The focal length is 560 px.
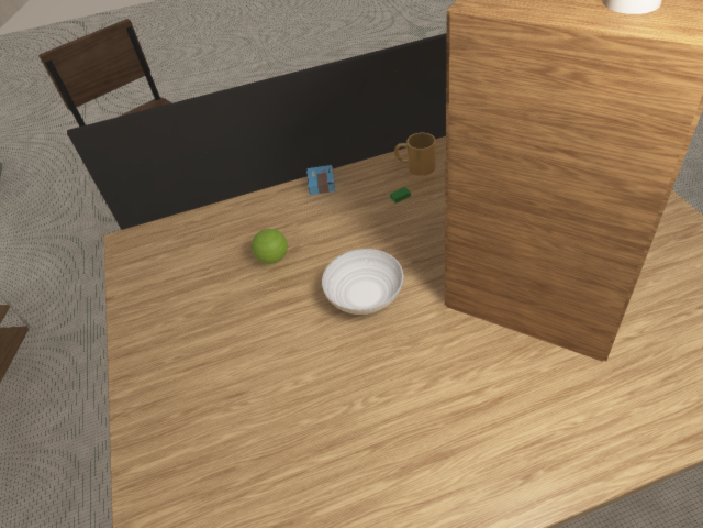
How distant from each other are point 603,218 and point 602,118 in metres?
0.170

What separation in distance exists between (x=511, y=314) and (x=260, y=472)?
0.555 metres

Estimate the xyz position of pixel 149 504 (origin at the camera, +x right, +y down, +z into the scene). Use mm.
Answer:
(-346, 413, 982)

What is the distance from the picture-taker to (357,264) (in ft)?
4.198

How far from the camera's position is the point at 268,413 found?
3.527 ft

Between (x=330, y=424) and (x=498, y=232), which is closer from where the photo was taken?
(x=498, y=232)

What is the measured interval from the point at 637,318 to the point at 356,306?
1.893 feet

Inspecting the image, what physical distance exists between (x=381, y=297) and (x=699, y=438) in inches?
25.25

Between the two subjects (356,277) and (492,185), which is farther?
(356,277)

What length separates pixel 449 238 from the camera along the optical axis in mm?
1046

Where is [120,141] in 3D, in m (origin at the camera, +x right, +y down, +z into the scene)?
(-0.627, -0.333, 1.555)

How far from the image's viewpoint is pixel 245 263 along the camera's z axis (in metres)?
1.359

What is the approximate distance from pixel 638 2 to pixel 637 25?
0.036 metres

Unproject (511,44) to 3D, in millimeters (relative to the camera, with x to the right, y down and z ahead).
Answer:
(210, -288, 733)

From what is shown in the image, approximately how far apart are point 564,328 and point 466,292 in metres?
0.198

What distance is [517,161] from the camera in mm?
851

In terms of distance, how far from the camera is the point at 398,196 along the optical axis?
4.727 ft

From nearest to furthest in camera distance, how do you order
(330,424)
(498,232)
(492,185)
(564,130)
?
(564,130)
(492,185)
(498,232)
(330,424)

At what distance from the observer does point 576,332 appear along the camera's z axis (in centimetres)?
104.6

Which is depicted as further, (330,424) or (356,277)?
(356,277)

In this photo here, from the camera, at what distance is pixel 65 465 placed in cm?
203.4

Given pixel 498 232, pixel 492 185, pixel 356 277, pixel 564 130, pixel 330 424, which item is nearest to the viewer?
pixel 564 130

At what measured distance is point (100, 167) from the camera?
5.214ft
